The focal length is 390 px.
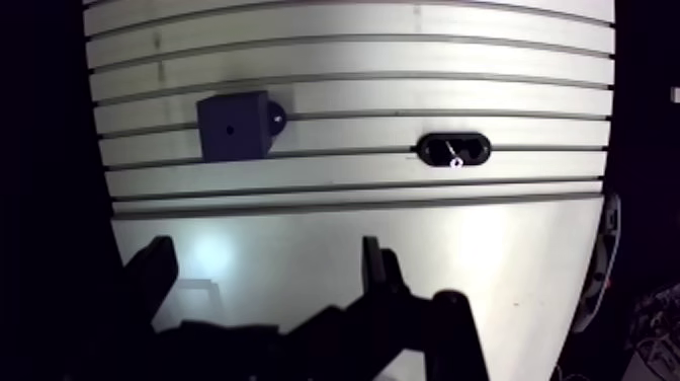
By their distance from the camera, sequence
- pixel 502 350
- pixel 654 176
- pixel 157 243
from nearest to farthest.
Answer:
pixel 157 243, pixel 502 350, pixel 654 176

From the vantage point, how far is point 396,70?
47.6 centimetres

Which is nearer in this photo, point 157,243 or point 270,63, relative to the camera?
point 157,243

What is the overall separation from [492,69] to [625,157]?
5.062 ft

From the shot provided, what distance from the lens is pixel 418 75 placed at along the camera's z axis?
0.484 m

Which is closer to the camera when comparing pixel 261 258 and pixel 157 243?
pixel 157 243

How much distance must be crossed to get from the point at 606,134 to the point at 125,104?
734 millimetres

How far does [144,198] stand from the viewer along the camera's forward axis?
1.766 ft

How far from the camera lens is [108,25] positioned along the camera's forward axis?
1.438 ft

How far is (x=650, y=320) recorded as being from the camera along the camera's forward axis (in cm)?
171.7

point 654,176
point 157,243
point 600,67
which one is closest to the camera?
point 157,243

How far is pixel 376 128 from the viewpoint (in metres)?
0.504

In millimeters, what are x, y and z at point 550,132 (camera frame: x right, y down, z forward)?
(318, -102, 505)

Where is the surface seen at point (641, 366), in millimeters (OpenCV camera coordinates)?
(2030, 1099, 1809)

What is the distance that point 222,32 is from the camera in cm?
45.3

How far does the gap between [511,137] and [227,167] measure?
40.3 centimetres

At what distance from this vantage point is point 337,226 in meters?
0.544

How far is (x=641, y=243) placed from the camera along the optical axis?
1.642 meters

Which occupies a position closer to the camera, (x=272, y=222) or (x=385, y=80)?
(x=385, y=80)

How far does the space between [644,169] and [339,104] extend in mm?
1844

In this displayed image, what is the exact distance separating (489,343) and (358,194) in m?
0.372

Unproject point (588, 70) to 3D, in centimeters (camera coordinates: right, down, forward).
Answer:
(37.9, -19.6, 46.8)

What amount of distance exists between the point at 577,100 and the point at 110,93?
0.686 meters
